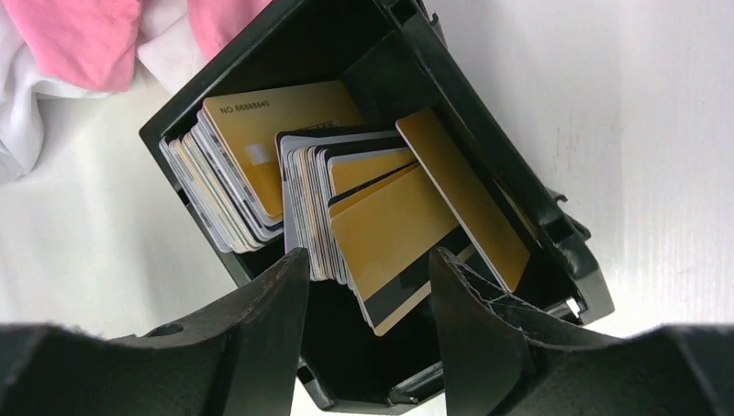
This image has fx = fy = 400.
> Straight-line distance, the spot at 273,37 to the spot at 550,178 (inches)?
5.7 in
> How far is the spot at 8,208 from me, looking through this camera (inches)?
It's roughly 12.0 in from the lens.
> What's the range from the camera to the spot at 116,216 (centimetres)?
The spot at 116,216 sits about 27.7 cm away.
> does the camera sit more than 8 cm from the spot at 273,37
yes
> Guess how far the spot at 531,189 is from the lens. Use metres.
Depth: 0.127 m.
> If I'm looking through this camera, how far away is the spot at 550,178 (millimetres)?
About 198 mm.
